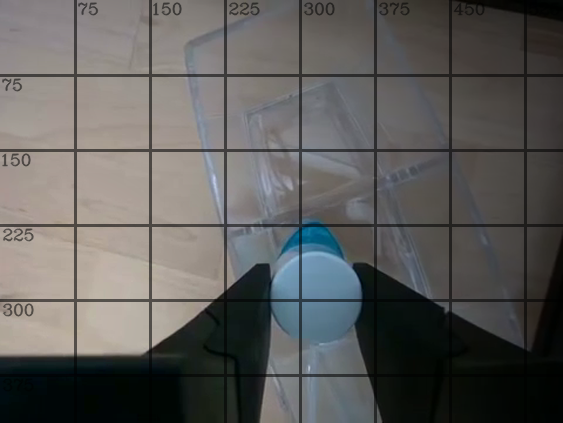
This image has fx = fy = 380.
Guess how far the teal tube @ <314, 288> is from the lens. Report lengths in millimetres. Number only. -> 89
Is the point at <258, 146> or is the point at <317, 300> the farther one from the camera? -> point at <258, 146>
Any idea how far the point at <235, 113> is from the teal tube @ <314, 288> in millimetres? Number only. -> 108
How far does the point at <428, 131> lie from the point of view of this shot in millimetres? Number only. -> 168
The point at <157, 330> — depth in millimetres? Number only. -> 183
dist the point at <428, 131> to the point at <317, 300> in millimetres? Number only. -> 112
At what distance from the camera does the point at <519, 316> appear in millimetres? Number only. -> 171
